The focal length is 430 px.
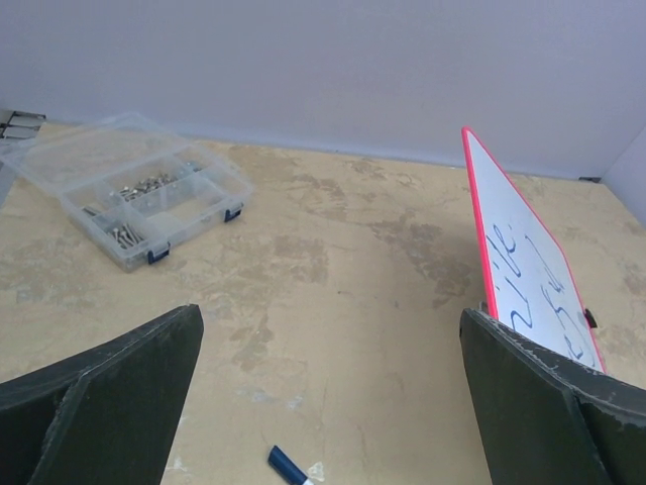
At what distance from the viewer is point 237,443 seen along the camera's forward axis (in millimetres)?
402

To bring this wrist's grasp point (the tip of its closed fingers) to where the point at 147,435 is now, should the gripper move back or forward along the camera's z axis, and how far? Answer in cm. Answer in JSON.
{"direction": "back", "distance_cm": 3.7}

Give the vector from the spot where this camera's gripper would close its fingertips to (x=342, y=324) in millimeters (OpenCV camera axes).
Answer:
(22, 73, 373)

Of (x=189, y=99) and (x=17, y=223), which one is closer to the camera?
(x=17, y=223)

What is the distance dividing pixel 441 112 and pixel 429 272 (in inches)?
13.25

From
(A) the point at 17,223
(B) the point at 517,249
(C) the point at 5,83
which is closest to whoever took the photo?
(B) the point at 517,249

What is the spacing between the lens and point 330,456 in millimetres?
411

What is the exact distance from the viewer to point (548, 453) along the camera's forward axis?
80mm

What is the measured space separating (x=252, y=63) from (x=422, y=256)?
393 mm

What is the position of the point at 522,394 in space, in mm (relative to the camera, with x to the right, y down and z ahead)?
(44, 34, 92)

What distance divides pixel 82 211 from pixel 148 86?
253 millimetres

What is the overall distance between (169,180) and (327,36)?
1.050 ft

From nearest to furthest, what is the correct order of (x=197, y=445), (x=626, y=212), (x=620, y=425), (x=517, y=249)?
(x=620, y=425), (x=197, y=445), (x=517, y=249), (x=626, y=212)

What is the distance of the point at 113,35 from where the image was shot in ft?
2.05

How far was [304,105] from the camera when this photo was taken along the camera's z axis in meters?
0.74

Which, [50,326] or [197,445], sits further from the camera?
[50,326]

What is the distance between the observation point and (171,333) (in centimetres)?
12.6

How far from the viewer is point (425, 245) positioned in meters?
0.66

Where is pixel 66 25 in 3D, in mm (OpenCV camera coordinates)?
(-346, -293, 608)

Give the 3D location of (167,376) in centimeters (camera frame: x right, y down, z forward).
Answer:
(-4.3, 3.7, 12.3)

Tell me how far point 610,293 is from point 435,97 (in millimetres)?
444

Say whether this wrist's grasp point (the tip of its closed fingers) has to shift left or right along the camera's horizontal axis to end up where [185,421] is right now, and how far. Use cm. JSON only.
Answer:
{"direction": "left", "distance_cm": 12.9}

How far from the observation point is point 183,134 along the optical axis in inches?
28.89

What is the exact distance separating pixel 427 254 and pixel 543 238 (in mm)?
165

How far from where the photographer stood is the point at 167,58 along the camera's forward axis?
65.6cm

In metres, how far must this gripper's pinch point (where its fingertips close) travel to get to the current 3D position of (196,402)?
0.33
